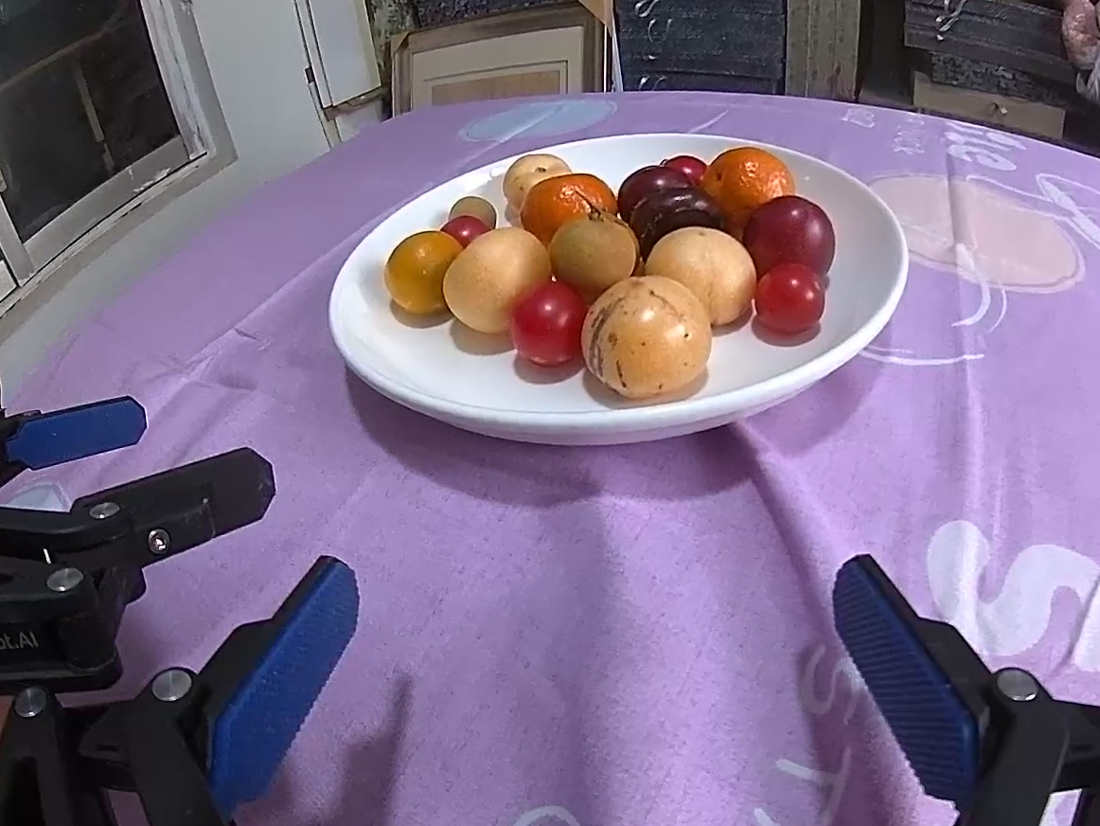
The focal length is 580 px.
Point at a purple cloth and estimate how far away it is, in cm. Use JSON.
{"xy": [1076, 393], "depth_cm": 18.3}
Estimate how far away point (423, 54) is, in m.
1.30
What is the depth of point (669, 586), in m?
0.15
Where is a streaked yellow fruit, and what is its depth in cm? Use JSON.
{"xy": [647, 336], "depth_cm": 18.1}
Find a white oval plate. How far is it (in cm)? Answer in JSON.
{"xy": [507, 414], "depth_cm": 16.1}
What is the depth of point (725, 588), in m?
0.15
